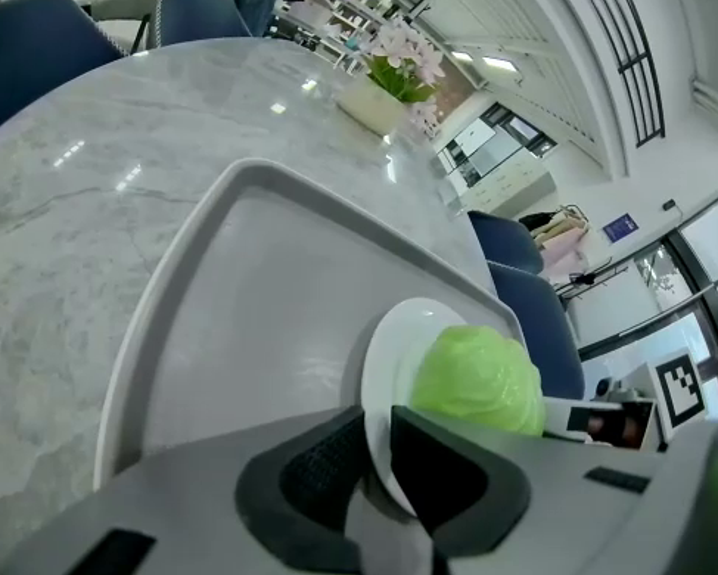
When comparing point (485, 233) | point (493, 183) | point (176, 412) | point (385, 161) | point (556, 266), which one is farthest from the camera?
point (493, 183)

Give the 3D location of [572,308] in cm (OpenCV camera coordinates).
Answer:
(285.9, 22.7, 224.2)

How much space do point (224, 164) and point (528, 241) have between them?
832mm

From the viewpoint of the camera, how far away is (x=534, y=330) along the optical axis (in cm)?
33.5

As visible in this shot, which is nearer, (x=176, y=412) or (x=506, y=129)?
(x=176, y=412)

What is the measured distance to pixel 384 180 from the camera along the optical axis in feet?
0.994

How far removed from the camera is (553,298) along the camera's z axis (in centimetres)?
35.2

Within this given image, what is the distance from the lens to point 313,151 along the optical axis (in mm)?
237

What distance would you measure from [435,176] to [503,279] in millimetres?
293

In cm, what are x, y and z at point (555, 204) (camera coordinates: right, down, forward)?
(300.0, -137.4, 266.5)

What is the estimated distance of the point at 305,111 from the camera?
11.18 inches

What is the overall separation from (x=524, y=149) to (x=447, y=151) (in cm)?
222.0

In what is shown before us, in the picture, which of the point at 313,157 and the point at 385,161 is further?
the point at 385,161

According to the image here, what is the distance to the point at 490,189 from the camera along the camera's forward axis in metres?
3.330

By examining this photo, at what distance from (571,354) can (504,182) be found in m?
3.964

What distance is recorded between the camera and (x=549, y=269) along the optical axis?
243.9 cm

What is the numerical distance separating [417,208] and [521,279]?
283 mm

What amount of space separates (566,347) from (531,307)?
0.101 m

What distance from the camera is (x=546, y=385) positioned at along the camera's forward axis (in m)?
0.273

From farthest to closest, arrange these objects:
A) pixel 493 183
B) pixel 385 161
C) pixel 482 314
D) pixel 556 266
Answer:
1. pixel 493 183
2. pixel 556 266
3. pixel 385 161
4. pixel 482 314

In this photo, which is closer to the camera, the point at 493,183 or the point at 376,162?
the point at 376,162

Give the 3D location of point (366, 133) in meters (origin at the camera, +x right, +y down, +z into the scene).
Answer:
(0.010, -0.285, 0.373)

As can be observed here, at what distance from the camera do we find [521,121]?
140.19 inches
